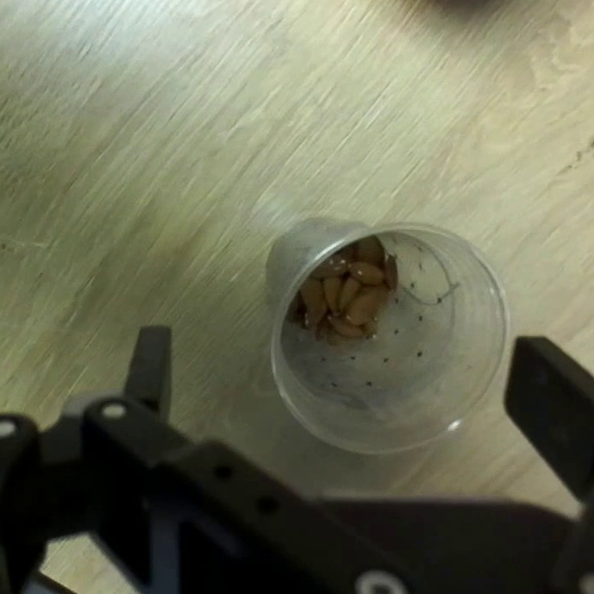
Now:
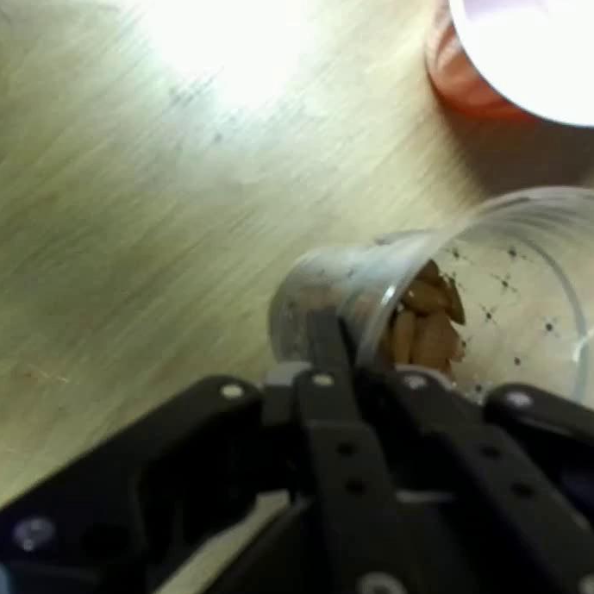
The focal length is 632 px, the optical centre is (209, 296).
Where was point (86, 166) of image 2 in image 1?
[26, 17]
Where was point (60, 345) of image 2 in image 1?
[31, 211]
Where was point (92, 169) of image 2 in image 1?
[33, 19]
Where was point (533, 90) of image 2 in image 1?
out of view
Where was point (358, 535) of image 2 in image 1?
on the gripper
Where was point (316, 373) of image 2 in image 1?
on the gripper
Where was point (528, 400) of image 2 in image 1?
on the gripper
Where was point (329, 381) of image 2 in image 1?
on the gripper
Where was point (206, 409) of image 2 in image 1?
on the gripper
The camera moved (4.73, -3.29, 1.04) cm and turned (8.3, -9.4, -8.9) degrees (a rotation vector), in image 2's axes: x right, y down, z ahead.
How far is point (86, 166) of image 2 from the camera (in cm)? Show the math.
Match in image 1: (26, 17)
Lens distortion: small
Without the rotation = (26, 17) rotated by (-8.3, 9.4, 8.9) degrees = (175, 111)
Shift in x = 175 − 86 = 89 px
Pixels from centre = 175 − 209 = -34 px
Depth = (focal length × move right − pixels from centre × move ahead) / shift = (632 × 4.73 − (-34) × 1.04) / 89 = (2989.36 − (-35.36)) / 89 = 3024.72 / 89 = 34.0 cm
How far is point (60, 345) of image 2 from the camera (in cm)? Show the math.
Match in image 1: (31, 211)
Lens distortion: small
Without the rotation = (31, 211) rotated by (-8.3, 9.4, 8.9) degrees = (148, 287)
Shift in x = 148 − 60 = 88 px
Pixels from centre = 148 − 209 = -61 px
Depth = (focal length × move right − pixels from centre × move ahead) / shift = (632 × 4.73 − (-61) × 1.04) / 88 = (2989.36 − (-63.44)) / 88 = 3052.8 / 88 = 34.7 cm
